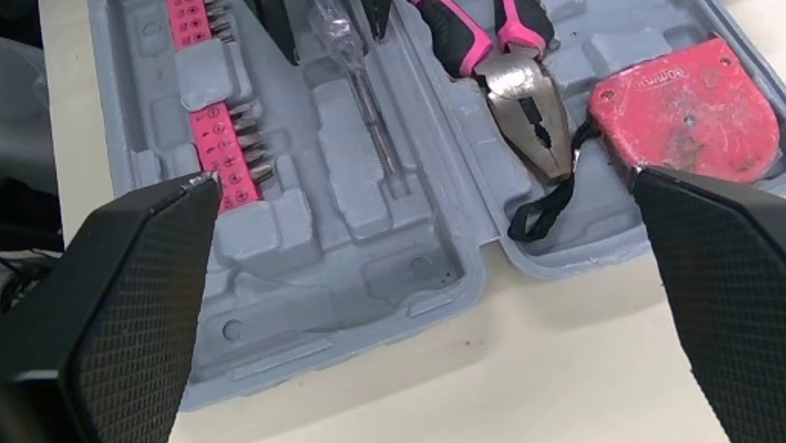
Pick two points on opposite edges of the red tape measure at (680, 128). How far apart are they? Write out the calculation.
Actual span ≈ 5.6 cm
Edges: (617, 154), (763, 96)
Apparent span = √((763 - 617)² + (154 - 96)²) = 157 px
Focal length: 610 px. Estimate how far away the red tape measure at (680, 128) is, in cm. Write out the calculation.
Distance = focal length · actual span / apparent span = 610 · 5.6 / 157 = 21.8 cm
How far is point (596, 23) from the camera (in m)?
0.25
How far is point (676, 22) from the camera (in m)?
0.24
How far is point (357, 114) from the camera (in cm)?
23.7
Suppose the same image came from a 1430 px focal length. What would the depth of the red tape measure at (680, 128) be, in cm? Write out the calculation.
Distance = focal length · actual span / apparent span = 1430 · 5.6 / 157 = 51.0 cm
